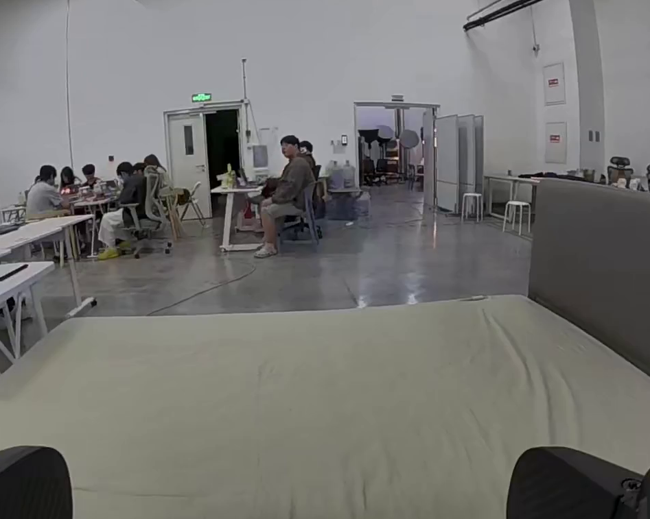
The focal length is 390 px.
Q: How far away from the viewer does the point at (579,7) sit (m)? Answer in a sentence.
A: The camera is 5.55 metres from the point at (579,7).
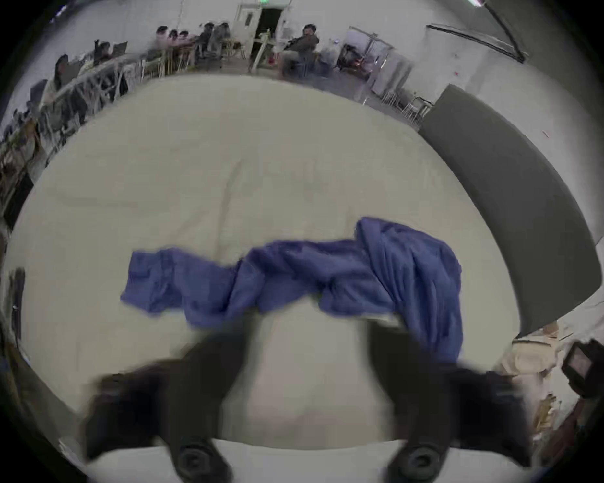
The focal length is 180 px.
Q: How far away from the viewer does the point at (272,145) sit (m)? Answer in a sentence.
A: The camera is 0.39 metres from the point at (272,145).
